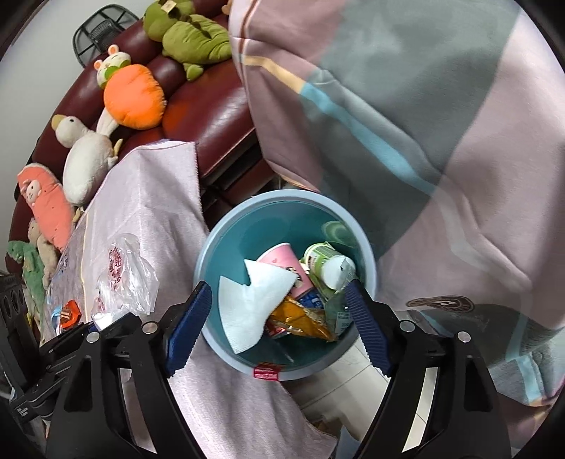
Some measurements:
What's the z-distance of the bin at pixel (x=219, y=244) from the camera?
About 30.8 cm
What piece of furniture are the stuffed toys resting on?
A dark red sofa
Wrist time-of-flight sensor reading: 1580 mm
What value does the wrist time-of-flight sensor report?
1580 mm
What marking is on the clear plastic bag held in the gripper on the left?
The clear bag has red printing on it.
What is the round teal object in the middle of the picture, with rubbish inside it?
A waste bin
